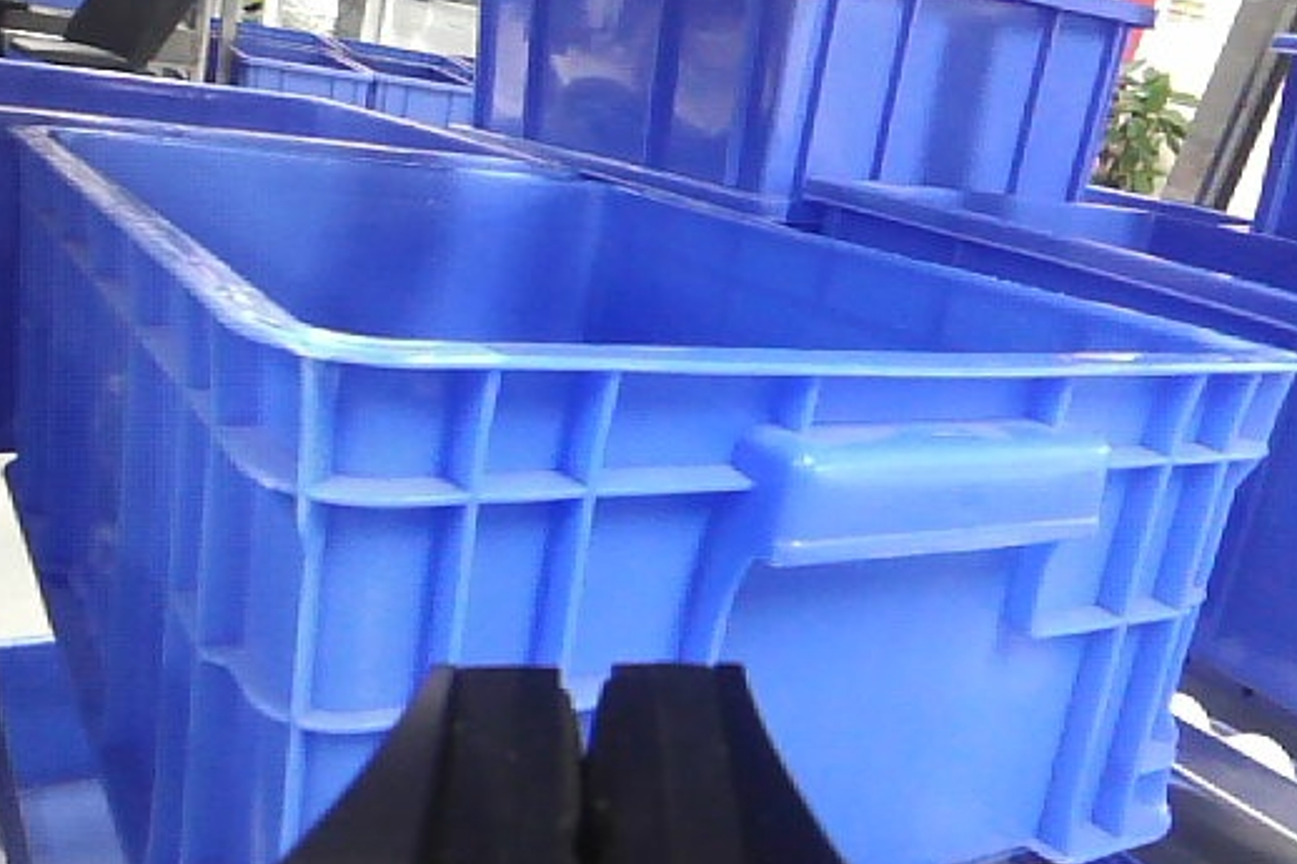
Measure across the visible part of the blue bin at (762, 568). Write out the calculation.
Actual size ~ 41.1 cm
Edge pixels: (30, 530), (1200, 591)
Size in the image = sqrt((1200 - 30)**2 + (591 - 530)**2) = 1172 px
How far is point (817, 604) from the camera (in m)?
0.29
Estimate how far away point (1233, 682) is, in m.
0.57
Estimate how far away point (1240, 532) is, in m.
0.56
